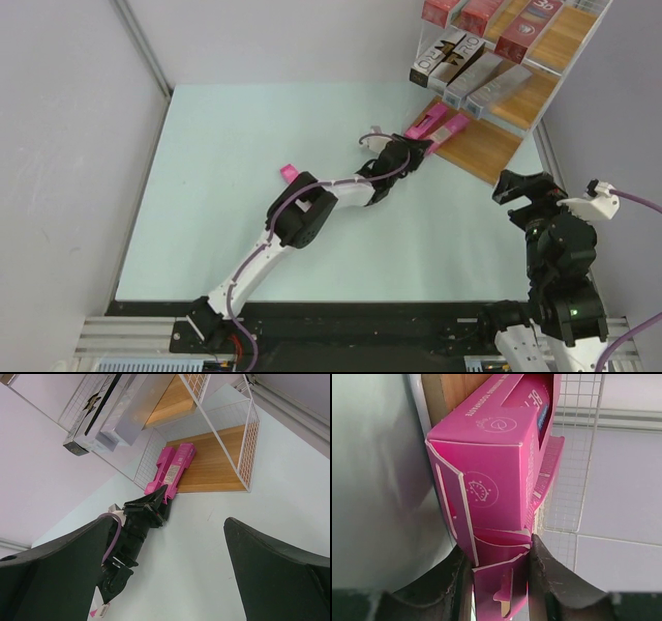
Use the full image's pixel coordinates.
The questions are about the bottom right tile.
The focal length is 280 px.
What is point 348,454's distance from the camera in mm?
79

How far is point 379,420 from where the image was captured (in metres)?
0.09

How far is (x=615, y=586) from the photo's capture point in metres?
0.48

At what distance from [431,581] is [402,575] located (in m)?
0.04

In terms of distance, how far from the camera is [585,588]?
0.07 metres

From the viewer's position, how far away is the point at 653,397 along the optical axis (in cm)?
48.9

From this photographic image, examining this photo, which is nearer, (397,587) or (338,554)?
(338,554)

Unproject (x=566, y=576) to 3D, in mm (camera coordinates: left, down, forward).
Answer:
(-22, 24, 86)

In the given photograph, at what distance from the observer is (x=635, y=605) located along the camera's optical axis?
1.26 inches

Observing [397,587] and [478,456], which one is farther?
[397,587]

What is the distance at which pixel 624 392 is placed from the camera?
1.631 ft

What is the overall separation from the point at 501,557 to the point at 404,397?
0.07 m

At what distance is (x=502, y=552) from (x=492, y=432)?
50 millimetres

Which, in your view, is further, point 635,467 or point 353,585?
point 635,467

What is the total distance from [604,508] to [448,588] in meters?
0.48

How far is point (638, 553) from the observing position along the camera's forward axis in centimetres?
48.3

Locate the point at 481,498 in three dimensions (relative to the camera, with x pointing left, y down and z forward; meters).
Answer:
(0.005, 0.000, 0.099)
